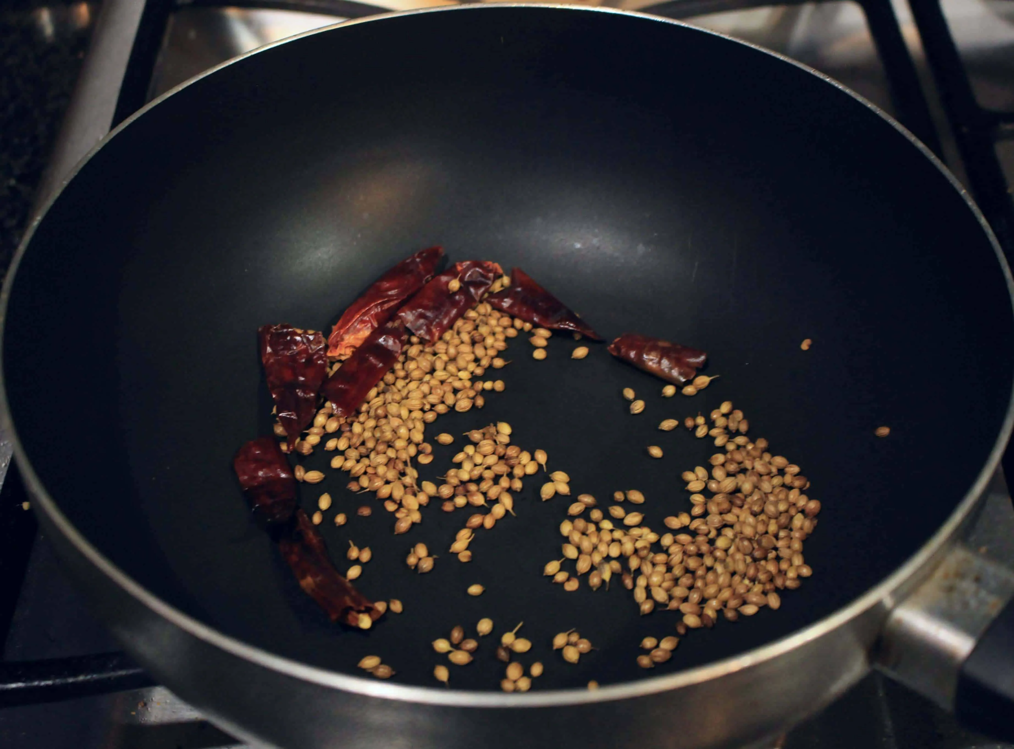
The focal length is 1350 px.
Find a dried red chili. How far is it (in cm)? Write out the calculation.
Location: (293, 372)
Edge pixels: (286, 323), (295, 443)
Apparent span = sqrt((295 - 286)^2 + (443 - 323)^2) = 120 px
Real span: about 3.3 cm
Depth = focal length * real span / apparent span = 1350 * 3.3 / 120 = 37.1 cm
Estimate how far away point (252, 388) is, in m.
0.375
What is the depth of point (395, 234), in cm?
40.5
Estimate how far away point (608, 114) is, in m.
0.396
